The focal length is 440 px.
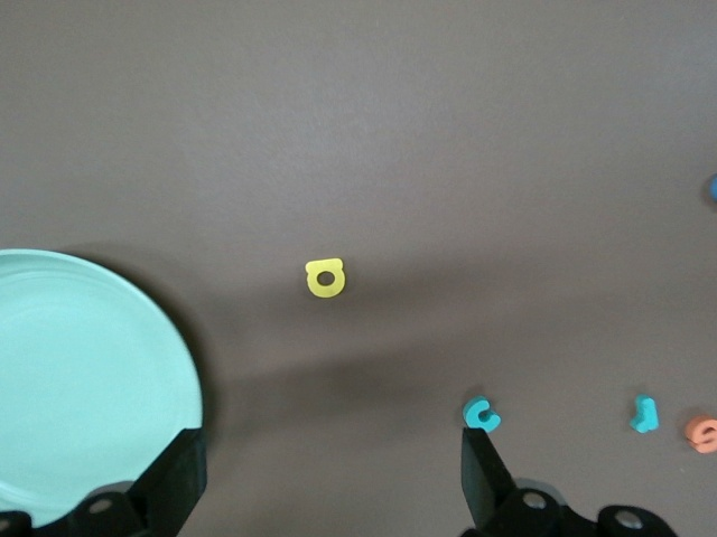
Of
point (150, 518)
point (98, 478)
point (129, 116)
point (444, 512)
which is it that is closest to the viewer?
point (150, 518)

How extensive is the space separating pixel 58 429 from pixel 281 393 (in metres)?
0.149

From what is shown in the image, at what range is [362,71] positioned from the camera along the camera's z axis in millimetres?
272

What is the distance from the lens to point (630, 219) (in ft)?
0.972

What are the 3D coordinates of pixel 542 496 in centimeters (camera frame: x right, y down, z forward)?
(4.4, 5.4, 10.4)

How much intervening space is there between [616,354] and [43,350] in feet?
1.285

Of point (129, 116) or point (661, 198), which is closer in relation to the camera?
point (129, 116)

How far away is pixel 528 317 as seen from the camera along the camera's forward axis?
30.2 centimetres

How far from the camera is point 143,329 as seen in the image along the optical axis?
277 mm

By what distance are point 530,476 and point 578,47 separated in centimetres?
30.0

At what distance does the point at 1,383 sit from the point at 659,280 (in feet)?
1.477

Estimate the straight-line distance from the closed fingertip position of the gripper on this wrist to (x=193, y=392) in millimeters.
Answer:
148

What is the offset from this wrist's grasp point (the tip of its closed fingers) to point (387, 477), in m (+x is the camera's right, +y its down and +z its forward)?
(0.029, 0.085, 0.149)

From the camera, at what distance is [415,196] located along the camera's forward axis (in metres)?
0.285

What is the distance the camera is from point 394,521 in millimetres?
318

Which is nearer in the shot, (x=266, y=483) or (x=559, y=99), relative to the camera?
(x=559, y=99)

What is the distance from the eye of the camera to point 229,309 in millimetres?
288

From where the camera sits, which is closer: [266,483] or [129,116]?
[129,116]

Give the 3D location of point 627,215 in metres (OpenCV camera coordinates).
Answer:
(0.183, -0.040, 0.296)

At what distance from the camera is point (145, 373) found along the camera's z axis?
28.4 cm

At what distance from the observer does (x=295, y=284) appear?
28.9 cm

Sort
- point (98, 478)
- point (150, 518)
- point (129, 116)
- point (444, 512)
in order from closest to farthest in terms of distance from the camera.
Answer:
point (150, 518), point (129, 116), point (98, 478), point (444, 512)

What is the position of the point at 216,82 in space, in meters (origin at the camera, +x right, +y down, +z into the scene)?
(-0.090, -0.119, 0.268)

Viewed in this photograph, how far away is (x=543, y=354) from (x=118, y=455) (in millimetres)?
302

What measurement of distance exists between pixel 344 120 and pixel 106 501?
23.5 centimetres

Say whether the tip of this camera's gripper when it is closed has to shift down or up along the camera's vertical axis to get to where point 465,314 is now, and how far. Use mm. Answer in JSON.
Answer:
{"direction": "up", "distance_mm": 34}

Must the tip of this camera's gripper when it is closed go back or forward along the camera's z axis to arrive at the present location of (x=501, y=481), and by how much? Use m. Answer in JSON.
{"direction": "back", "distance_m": 0.049}
